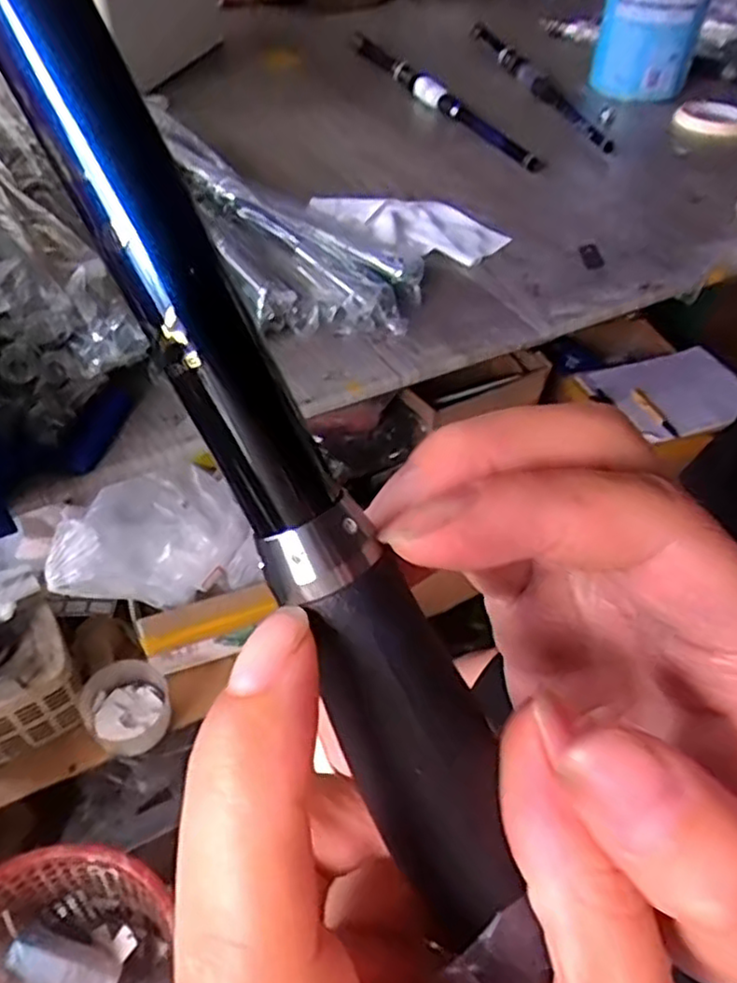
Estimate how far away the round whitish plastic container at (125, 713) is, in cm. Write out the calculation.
Opposite edges: (125, 659), (125, 756)
Physical span ~ 13.8 cm
Span in pixels = 756 - 659 = 97 px
Focal length ~ 700 px
Depth = focal length * physical span / span in pixels = 700 * 13.8 / 97 = 99.6 cm
